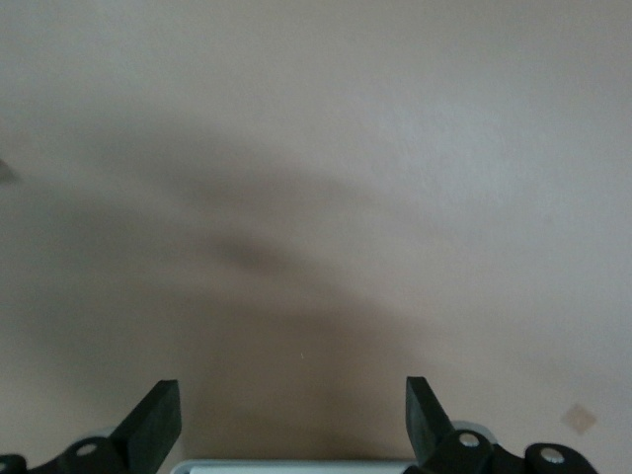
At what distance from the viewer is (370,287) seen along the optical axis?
0.34m

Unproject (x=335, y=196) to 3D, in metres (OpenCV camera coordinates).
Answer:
(0.013, -0.038, 0.319)

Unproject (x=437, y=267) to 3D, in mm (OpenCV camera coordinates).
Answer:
(103, 22, 331)

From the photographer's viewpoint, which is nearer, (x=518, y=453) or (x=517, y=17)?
(x=517, y=17)

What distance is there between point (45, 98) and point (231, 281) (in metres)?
0.21

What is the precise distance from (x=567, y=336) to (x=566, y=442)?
11.4 cm

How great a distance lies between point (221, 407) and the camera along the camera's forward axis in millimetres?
364

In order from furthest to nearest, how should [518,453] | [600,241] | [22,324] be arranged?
1. [518,453]
2. [22,324]
3. [600,241]

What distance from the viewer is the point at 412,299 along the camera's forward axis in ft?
1.11

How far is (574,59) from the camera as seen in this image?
294 mm

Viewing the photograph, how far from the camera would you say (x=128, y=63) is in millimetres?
297

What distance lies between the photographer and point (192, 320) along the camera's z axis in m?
0.34

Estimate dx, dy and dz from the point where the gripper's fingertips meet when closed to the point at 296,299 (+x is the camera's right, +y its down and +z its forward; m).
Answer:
(-0.009, -0.011, 0.175)

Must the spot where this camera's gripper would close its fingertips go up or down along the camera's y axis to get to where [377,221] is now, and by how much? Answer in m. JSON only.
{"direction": "up", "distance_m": 0.079}

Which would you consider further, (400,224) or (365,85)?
(400,224)

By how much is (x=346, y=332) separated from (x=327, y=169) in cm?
14.6

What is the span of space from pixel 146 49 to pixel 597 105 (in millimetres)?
358

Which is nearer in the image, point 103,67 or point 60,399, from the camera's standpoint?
point 103,67

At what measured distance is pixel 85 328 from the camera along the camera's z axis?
347 mm

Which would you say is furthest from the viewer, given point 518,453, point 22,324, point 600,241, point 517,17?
point 518,453

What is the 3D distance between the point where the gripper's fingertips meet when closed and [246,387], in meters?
0.22

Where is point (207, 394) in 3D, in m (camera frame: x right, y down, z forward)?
(-0.105, 0.145, 0.361)

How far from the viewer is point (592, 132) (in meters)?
0.31

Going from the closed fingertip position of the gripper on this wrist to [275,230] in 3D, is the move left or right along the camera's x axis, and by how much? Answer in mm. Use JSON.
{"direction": "left", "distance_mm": 27}

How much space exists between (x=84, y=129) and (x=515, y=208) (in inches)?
14.25

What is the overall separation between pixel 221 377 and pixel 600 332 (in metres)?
0.35

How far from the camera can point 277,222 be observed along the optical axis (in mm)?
324
